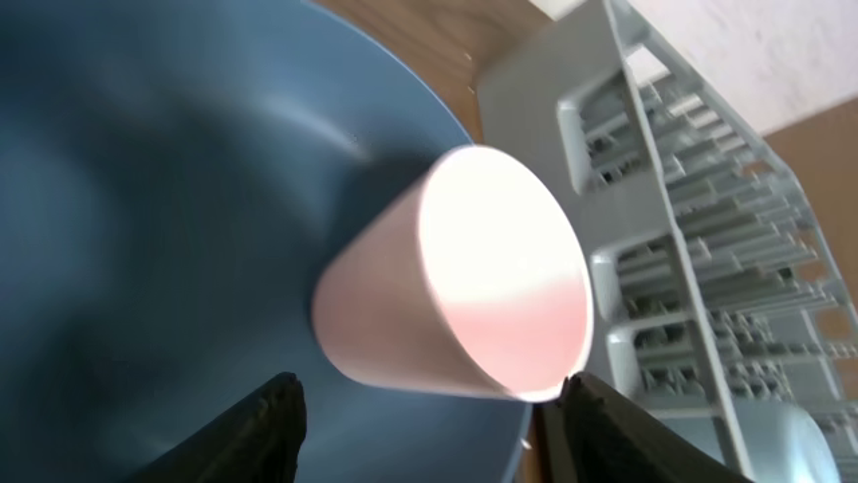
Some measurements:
> Measured against the dishwasher rack near x=630, y=169, does the pinkish-white cup near x=480, y=252 sit left or right in the frame?
left
> With the pinkish-white cup near x=480, y=252 as the fixed target, is the dishwasher rack near x=630, y=169 moved down or up in the image?
down
> In the direction the gripper is pointing, would moving 1.4 in leave the fingertips short of the pinkish-white cup near x=480, y=252? Write 1 for yes and 0 for no.
1
